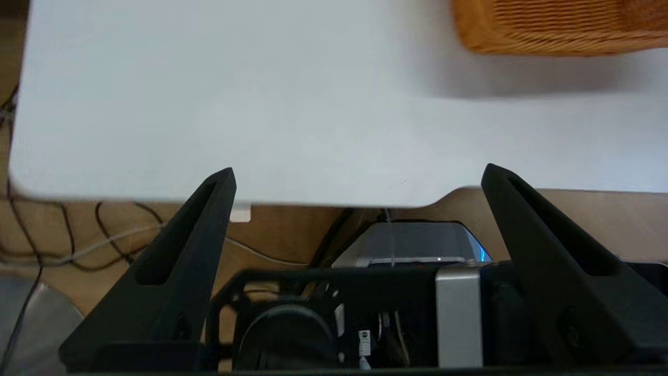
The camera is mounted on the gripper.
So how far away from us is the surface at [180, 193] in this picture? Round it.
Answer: 32 centimetres
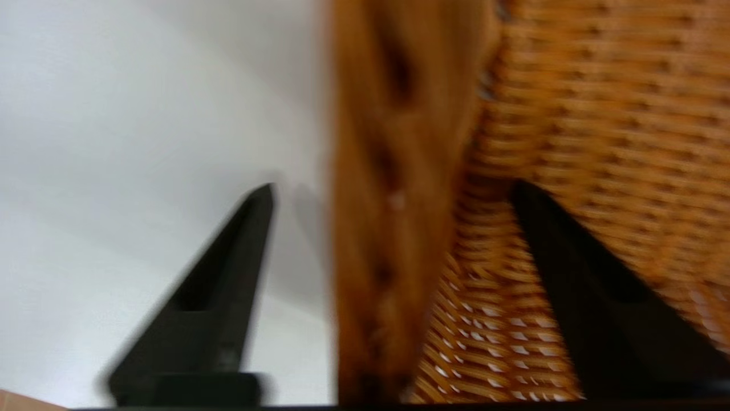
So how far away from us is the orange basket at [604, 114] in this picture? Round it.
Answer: 11 centimetres
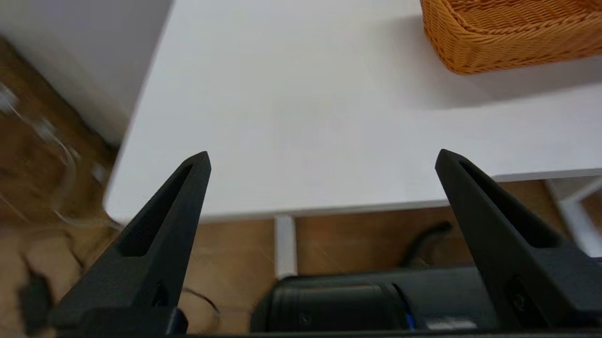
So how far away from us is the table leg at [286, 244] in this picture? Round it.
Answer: 95 centimetres
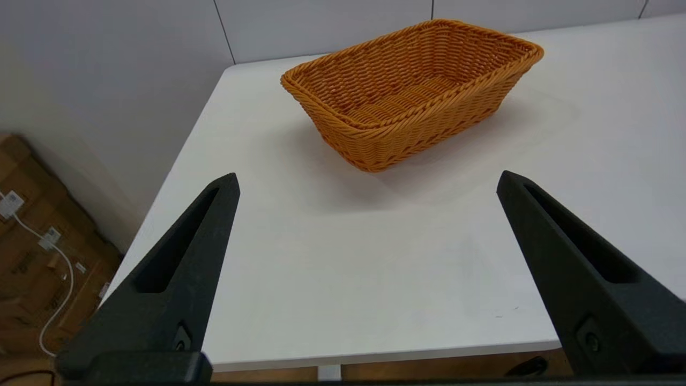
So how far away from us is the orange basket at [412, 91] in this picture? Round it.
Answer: 52 centimetres
